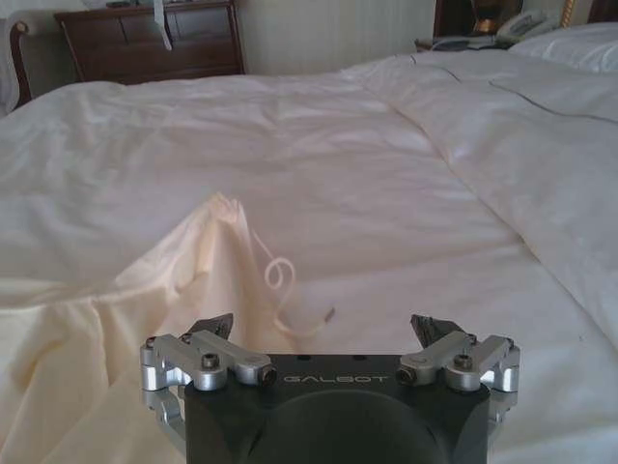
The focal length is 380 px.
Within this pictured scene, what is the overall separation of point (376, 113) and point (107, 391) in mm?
761

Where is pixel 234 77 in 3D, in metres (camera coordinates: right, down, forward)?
(-0.248, -0.552, 1.323)

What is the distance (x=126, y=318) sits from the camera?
12.73 inches

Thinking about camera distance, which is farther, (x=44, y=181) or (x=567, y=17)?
(x=567, y=17)

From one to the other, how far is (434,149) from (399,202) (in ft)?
0.679

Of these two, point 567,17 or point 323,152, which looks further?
point 567,17

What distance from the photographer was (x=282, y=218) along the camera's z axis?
465 mm

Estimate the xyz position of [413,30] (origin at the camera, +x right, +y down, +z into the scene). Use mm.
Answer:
(909, -1708, 3136)

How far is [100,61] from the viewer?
8.575 feet

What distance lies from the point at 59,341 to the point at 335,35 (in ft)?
10.936

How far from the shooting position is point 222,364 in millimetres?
125

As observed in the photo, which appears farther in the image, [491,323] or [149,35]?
[149,35]

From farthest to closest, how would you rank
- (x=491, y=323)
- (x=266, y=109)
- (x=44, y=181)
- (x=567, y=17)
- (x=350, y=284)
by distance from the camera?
(x=567, y=17) > (x=266, y=109) > (x=44, y=181) > (x=350, y=284) > (x=491, y=323)

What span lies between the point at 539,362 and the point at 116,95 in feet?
4.489

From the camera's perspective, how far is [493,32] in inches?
76.29

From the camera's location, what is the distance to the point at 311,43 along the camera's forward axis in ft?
10.267

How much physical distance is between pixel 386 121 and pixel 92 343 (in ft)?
2.074

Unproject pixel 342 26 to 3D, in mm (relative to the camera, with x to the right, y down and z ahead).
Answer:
(307, -1708, 3080)

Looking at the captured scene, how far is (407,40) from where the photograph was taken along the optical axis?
3170 mm

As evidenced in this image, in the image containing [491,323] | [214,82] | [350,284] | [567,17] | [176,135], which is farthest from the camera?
[567,17]

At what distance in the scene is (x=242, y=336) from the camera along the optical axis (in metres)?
0.286

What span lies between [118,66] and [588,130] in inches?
115.47

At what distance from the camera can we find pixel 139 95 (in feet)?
3.972
